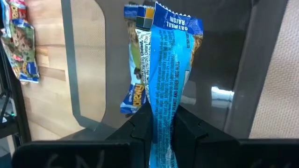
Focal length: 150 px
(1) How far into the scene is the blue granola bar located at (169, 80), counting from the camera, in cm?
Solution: 8.4 cm
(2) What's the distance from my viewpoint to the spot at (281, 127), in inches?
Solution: 5.8 in
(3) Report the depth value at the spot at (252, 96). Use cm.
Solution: 15.4 cm
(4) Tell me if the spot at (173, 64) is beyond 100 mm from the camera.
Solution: no
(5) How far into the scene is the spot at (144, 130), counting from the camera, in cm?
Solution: 6.5 cm
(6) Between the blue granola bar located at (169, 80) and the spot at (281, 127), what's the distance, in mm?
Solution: 143 mm
